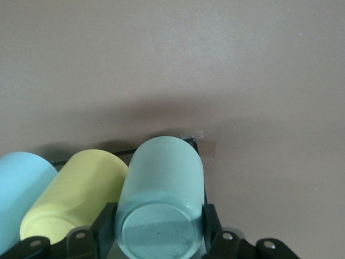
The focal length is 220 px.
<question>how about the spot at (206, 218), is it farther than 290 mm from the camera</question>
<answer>No.</answer>
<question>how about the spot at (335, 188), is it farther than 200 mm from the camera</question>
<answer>Yes.</answer>
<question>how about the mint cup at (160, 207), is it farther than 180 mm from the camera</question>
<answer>No.</answer>
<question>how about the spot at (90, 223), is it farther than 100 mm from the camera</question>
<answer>Yes.</answer>
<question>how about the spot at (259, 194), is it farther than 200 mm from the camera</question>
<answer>Yes.</answer>
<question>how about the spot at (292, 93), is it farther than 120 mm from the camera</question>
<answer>Yes.</answer>
